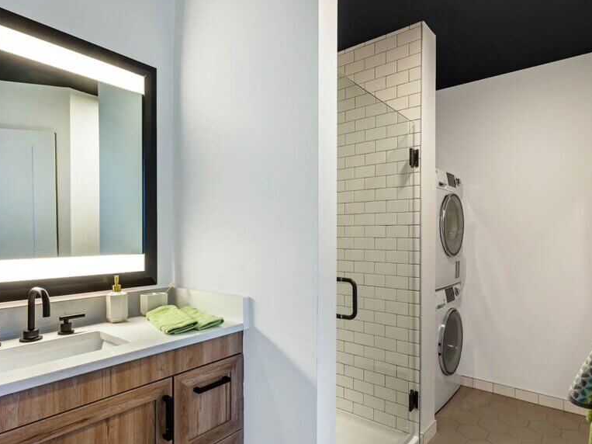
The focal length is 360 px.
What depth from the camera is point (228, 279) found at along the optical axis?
1.64 meters

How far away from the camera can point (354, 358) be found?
2190 millimetres

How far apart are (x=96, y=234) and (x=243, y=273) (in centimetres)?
69

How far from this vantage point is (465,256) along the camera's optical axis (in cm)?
311

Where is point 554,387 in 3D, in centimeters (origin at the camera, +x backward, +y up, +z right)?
(-264, -129, 201)

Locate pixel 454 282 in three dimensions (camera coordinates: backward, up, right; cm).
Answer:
(-281, -49, 128)

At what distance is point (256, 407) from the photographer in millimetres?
1519

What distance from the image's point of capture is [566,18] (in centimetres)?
217

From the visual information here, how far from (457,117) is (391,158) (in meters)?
1.50

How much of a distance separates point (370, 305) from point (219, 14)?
1750 mm

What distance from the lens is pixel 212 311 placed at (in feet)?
5.49

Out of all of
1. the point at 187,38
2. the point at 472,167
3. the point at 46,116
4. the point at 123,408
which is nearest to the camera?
the point at 123,408

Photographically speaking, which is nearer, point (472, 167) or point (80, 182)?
point (80, 182)

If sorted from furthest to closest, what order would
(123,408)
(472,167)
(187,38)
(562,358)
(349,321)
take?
(472,167) > (562,358) > (349,321) > (187,38) > (123,408)

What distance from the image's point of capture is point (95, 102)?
1.71 meters

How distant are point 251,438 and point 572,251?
8.62 ft

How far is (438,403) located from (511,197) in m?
1.75

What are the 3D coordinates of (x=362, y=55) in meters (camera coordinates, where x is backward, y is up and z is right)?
(-2.55, 1.19, 0.49)

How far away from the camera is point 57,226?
158 cm

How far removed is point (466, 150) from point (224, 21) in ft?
7.86

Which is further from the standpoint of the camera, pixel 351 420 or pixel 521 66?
pixel 521 66

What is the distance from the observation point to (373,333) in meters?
2.19

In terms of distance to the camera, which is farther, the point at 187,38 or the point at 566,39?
the point at 566,39
